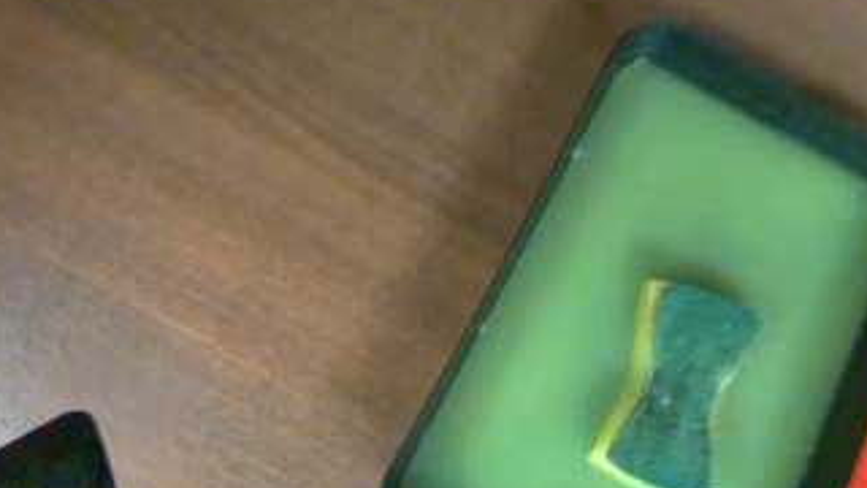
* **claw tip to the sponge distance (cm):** 32.1
